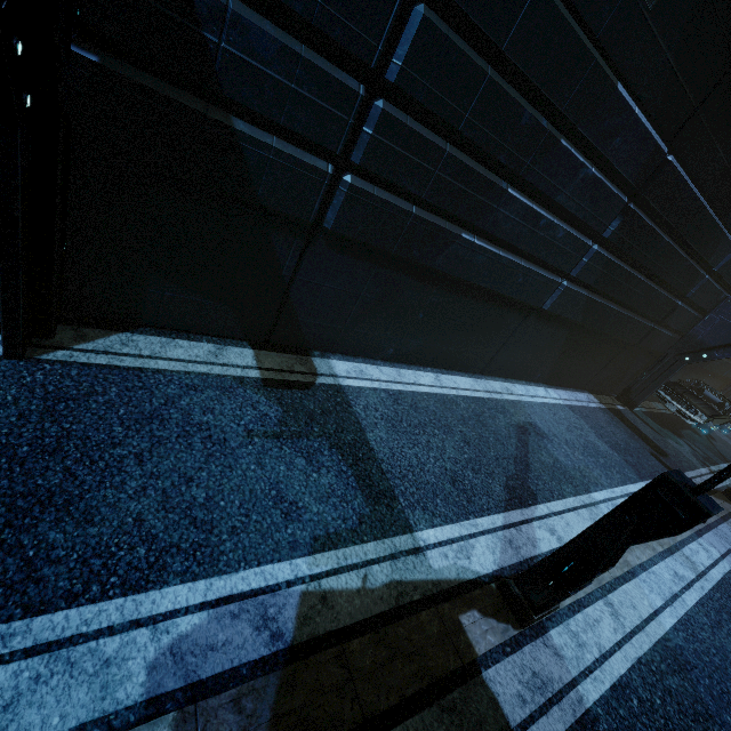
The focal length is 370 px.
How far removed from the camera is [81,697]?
2.44 meters

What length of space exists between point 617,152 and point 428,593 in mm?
7640

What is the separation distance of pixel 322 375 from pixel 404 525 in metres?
2.92

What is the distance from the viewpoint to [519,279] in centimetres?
761

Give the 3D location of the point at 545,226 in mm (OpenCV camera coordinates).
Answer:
(3393, -2618, 6895)

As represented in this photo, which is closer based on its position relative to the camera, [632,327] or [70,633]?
[70,633]

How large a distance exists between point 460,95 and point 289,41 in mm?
2243

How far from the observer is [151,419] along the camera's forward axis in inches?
168

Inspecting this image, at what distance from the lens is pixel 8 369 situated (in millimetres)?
3939

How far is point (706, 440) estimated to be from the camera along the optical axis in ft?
54.4

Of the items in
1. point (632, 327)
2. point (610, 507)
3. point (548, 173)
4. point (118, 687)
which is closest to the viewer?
point (118, 687)

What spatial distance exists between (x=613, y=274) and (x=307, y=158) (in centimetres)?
803

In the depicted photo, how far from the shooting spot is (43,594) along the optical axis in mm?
2727

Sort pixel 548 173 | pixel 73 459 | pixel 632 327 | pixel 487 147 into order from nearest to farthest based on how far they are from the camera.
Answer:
1. pixel 73 459
2. pixel 487 147
3. pixel 548 173
4. pixel 632 327

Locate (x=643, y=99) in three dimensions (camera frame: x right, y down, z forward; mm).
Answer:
(4658, -4447, 6121)

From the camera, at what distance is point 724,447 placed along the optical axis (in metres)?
17.2

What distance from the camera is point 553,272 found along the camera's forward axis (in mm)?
8242

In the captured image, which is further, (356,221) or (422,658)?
(356,221)

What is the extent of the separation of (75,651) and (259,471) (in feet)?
6.97

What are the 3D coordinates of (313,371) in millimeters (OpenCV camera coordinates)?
(-927, 112, 6520)

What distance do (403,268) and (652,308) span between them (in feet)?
29.6

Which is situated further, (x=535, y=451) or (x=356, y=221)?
(x=535, y=451)

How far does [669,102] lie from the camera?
6.37m
